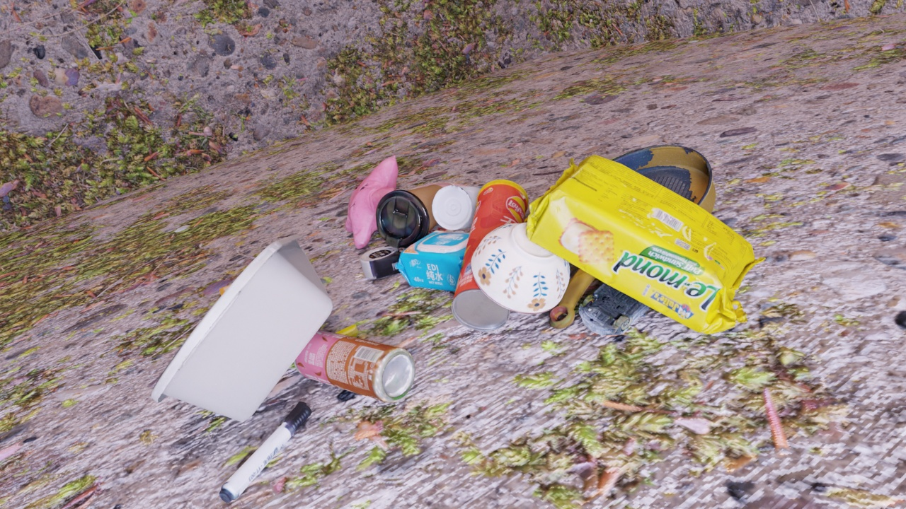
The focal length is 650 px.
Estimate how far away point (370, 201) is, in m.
1.181
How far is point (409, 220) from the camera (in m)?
1.002
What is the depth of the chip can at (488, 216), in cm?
81.9
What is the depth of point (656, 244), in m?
0.665
